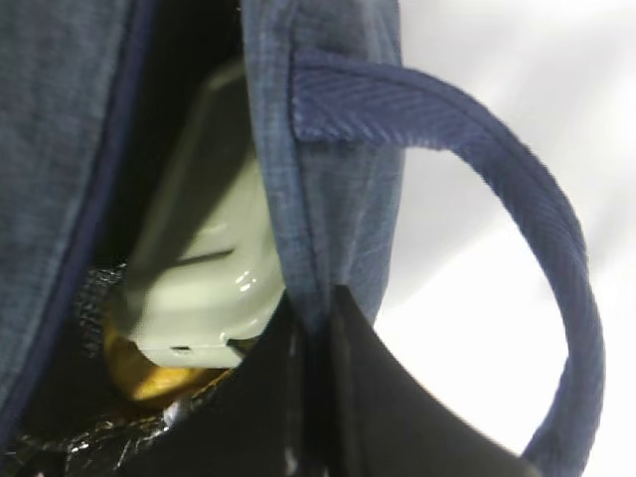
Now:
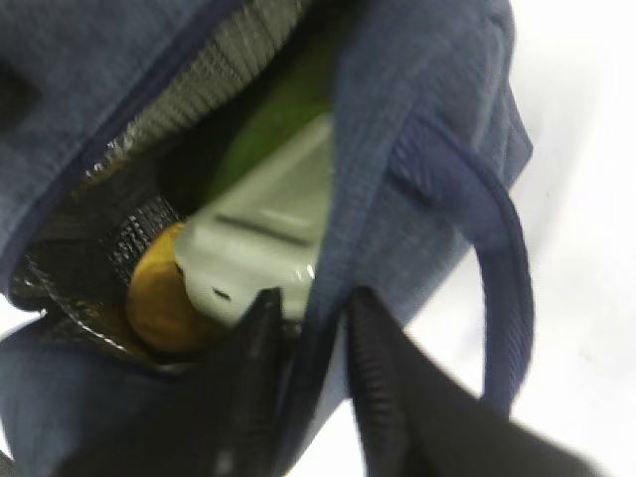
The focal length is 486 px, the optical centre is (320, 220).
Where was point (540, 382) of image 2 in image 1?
out of view
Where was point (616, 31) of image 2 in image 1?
out of view
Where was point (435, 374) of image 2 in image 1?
on the gripper
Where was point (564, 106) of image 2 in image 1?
out of view
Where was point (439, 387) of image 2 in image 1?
on the gripper
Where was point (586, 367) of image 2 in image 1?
out of view
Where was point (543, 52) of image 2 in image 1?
out of view
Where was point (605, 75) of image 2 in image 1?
out of view
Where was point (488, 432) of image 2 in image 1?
on the gripper
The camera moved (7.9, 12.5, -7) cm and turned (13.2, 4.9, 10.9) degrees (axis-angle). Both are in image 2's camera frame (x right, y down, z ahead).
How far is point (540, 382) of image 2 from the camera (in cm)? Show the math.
In image 1: out of view, so can't triangulate
Estimated depth ≈ 26.4 cm
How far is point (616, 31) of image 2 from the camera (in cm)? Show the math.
In image 1: out of view, so can't triangulate
Estimated depth ≈ 29.2 cm
